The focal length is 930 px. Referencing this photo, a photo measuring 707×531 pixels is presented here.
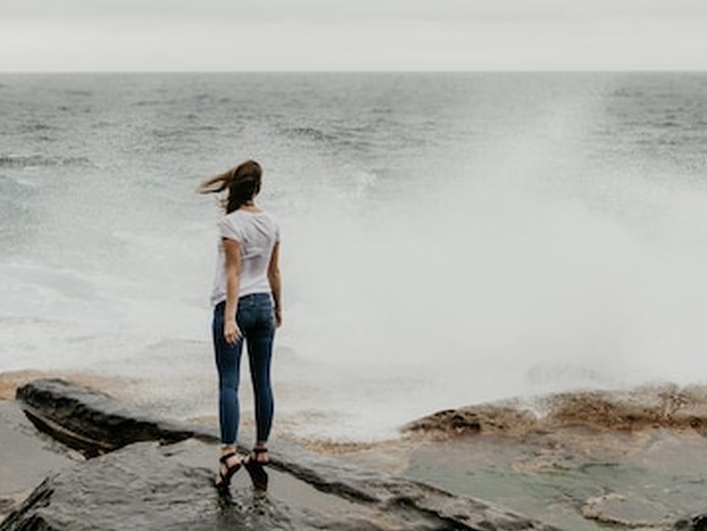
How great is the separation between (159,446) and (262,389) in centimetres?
93

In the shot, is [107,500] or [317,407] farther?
[317,407]

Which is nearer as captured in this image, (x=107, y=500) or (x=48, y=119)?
(x=107, y=500)

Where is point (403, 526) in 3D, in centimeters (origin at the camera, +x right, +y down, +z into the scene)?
(24, 130, 480)

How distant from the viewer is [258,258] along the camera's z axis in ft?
15.5

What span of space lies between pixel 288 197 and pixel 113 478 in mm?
18434

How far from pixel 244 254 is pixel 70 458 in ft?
7.05

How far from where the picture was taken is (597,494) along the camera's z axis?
24.5 ft

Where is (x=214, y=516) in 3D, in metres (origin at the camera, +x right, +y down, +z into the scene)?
(-0.68, 1.22, 4.54)

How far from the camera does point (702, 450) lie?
8.58 meters

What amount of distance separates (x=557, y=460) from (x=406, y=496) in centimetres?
349

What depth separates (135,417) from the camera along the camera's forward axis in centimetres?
624

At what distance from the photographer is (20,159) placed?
1243 inches

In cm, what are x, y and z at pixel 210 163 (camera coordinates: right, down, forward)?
(-498, -356, 3219)

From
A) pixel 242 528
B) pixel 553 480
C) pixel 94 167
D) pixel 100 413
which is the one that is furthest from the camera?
pixel 94 167

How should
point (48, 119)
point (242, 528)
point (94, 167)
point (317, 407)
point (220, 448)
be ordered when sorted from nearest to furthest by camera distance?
point (242, 528) < point (220, 448) < point (317, 407) < point (94, 167) < point (48, 119)

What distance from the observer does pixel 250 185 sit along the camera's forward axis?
469 centimetres

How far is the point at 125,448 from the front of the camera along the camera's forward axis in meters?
5.42

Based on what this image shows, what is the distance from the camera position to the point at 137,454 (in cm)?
527

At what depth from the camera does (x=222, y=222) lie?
15.2ft

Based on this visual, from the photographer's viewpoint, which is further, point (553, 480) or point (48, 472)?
point (553, 480)

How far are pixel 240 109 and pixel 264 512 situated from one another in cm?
6390

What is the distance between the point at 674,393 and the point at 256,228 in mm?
6887
